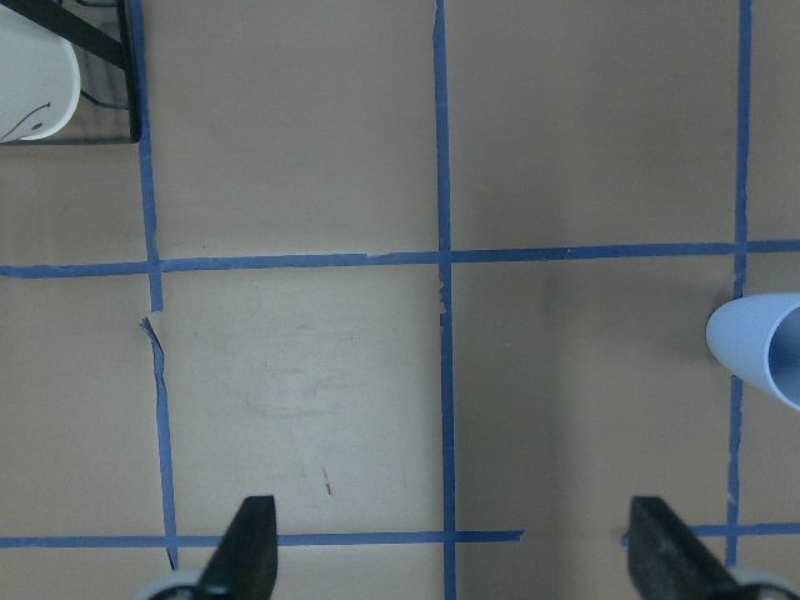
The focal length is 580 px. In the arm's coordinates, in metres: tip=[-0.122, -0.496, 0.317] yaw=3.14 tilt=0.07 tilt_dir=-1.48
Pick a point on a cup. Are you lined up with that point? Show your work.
Cup: at (754, 330)
Going straight down, the gripper lands at: (424, 355)
Offset right in the image ≈ 0.222 m
Offset up in the image ≈ 0.023 m
Image right, in the arm's axes = (cos(yaw), sin(yaw)) = (cos(3.14), sin(3.14)) = (-1.000, 0.002)
Image up, in the arm's axes = (-sin(yaw), cos(yaw)) = (-0.002, -1.000)
Move = offset right · image right + offset up · image up = 0.222 · (-1.000, 0.002) + 0.023 · (-0.002, -1.000) = (-0.222, -0.023) m
Target = tip + move = (-0.122, -0.496) + (-0.222, -0.023) = (-0.344, -0.519) m
Distance to move = √((-0.222)² + (-0.023)²) = 0.223 m
Lined up (within 0.02 m)? 0.223 ≥ 0.02, so no
